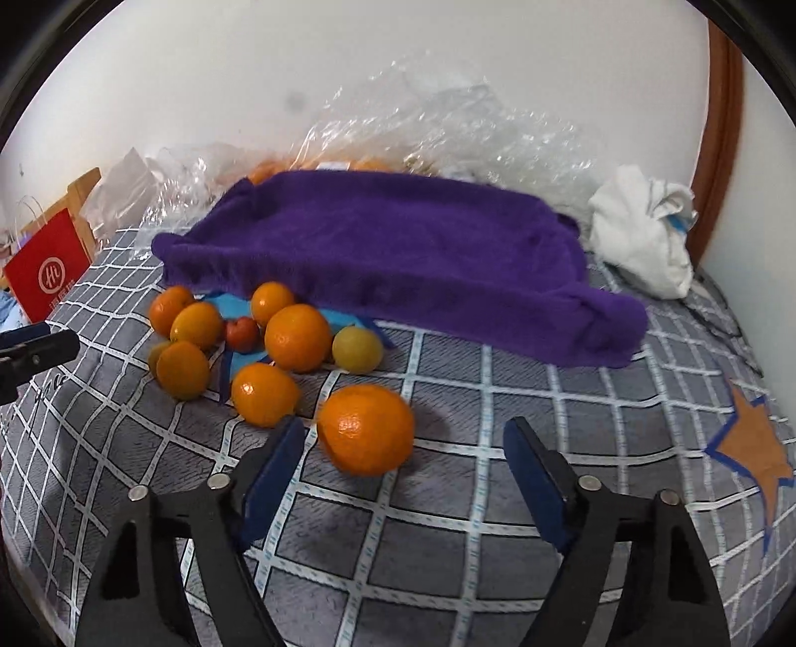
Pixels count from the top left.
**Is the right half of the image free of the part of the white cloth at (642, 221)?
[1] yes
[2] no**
[2] no

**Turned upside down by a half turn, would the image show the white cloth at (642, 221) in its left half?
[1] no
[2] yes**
[2] yes

